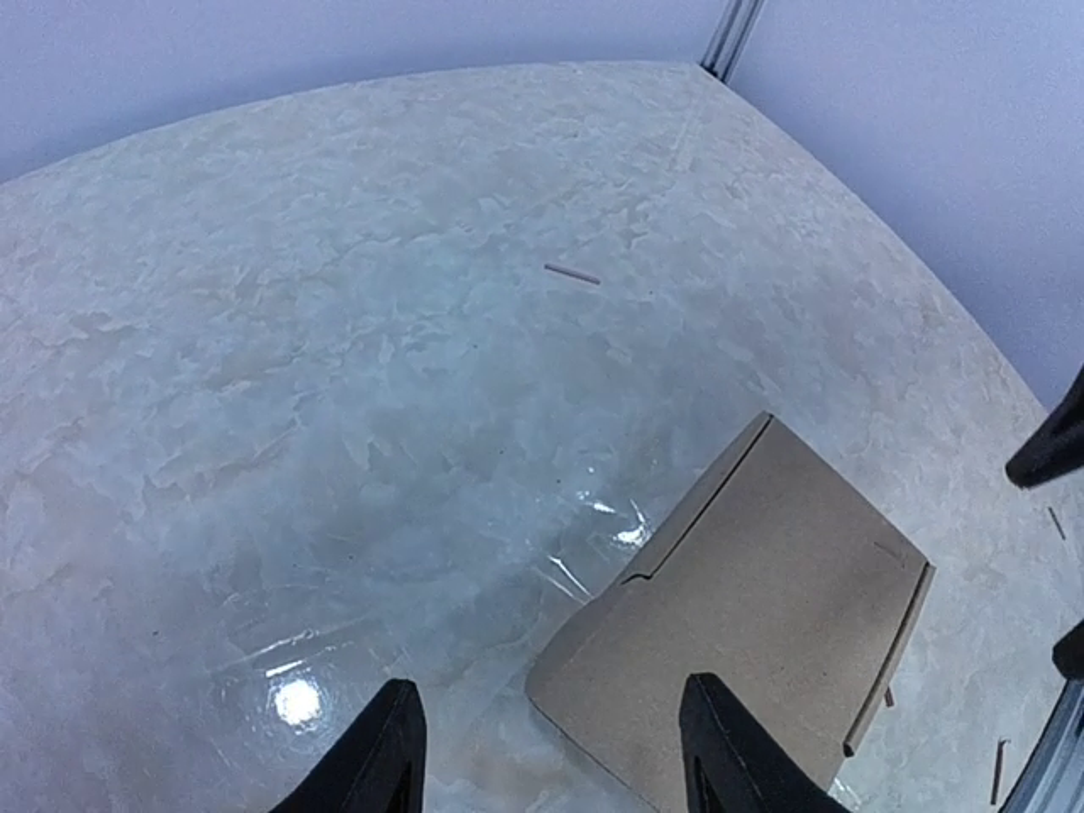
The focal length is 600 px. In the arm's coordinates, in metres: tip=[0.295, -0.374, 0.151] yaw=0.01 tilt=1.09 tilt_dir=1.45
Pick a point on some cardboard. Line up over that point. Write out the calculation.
Cardboard: pixel (776, 585)
Where the gripper would land: (466, 746)
Error right in the image ~ 0.107 m
Error up in the image ~ 0.051 m
Image right, in the arm's axes = (cos(yaw), sin(yaw)) = (cos(0.01), sin(0.01)) = (1.000, 0.010)
Image up, in the arm's axes = (-sin(yaw), cos(yaw)) = (-0.010, 1.000)
Move = error right * image right + error up * image up = 0.107 * (1.000, 0.010) + 0.051 * (-0.010, 1.000) = (0.106, 0.052) m
Goal = tip + move = (0.295, -0.374) + (0.106, 0.052) = (0.401, -0.322) m
Length of the move = sqrt(0.106**2 + 0.052**2) = 0.118 m
Lined up before the move (within 0.02 m)? 0.118 >= 0.02, so no
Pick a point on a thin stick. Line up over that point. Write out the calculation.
Thin stick: pixel (559, 270)
Where the gripper would land: (466, 746)
Error right in the image ~ 0.044 m
Error up in the image ~ 0.267 m
Image right, in the arm's axes = (cos(yaw), sin(yaw)) = (cos(0.01), sin(0.01)) = (1.000, 0.010)
Image up, in the arm's axes = (-sin(yaw), cos(yaw)) = (-0.010, 1.000)
Move = error right * image right + error up * image up = 0.044 * (1.000, 0.010) + 0.267 * (-0.010, 1.000) = (0.041, 0.267) m
Goal = tip + move = (0.295, -0.374) + (0.041, 0.267) = (0.336, -0.107) m
Length of the move = sqrt(0.041**2 + 0.267**2) = 0.270 m
Lined up before the move (within 0.02 m)? 0.270 >= 0.02, so no
